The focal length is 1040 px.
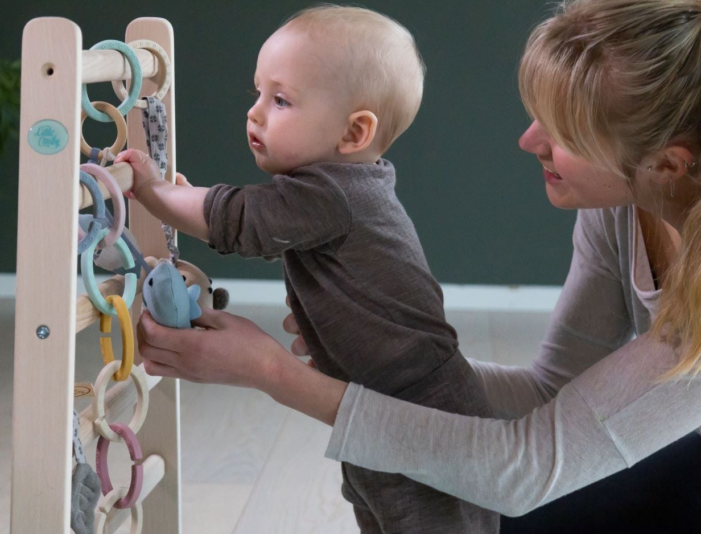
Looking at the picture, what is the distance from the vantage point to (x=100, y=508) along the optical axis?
1.21m

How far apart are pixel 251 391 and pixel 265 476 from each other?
56cm

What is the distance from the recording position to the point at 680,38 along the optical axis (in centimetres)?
112

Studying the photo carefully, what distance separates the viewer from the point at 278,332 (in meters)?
3.30

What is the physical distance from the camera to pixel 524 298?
366 cm

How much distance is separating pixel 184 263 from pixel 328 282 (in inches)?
9.0

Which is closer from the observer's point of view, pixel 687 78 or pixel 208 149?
pixel 687 78

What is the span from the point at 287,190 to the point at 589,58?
372mm

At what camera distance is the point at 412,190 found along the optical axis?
11.9ft

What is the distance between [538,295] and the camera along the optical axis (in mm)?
3654

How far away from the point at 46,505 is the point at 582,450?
0.58m

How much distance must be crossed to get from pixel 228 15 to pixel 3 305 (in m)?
1.26

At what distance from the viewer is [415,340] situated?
1.27 m

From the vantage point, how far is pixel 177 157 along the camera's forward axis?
3618mm

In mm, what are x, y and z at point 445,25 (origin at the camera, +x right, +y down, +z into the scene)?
(321, -819, 3538)

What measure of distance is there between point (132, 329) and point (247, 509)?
3.24 feet

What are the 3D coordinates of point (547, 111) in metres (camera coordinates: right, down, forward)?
(0.23, -0.18, 1.20)

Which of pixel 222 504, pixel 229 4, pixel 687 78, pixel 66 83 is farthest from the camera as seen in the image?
pixel 229 4

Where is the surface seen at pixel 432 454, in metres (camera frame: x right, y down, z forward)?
(0.09, 0.21, 1.18)

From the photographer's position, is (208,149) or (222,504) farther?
(208,149)

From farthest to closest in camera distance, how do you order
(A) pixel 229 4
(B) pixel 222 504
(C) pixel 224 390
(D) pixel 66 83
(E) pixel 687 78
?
(A) pixel 229 4, (C) pixel 224 390, (B) pixel 222 504, (E) pixel 687 78, (D) pixel 66 83

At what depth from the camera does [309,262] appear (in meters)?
1.27

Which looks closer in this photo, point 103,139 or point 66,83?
point 66,83
